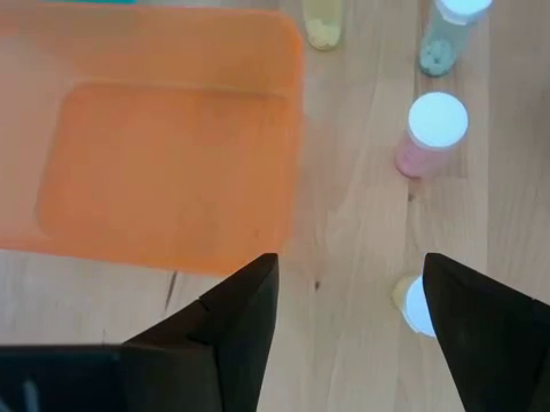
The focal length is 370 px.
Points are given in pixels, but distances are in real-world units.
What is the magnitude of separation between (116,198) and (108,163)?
25 millimetres

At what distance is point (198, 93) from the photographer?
25.5cm

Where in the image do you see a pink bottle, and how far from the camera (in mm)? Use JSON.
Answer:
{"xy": [435, 131], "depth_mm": 160}

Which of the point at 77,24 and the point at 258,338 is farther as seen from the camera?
the point at 77,24

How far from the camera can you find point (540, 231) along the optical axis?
0.201 meters

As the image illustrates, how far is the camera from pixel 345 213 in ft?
0.731

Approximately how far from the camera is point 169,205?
244mm

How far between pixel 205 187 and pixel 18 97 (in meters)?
0.132

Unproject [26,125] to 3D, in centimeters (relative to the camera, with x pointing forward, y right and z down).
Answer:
(26.4, -16.4, -5.4)

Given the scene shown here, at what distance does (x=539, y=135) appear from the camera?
21.1cm

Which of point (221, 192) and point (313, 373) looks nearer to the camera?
point (313, 373)

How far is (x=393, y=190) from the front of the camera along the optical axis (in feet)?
0.722

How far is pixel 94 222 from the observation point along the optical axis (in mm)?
251

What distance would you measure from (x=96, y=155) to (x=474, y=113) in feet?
0.810

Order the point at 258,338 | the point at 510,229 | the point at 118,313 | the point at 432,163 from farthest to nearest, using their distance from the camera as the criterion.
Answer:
the point at 118,313 > the point at 510,229 > the point at 432,163 > the point at 258,338

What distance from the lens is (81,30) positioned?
0.222 meters

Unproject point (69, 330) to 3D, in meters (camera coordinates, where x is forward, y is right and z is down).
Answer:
(0.241, -0.126, 0.077)

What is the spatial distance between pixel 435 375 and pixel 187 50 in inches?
9.17
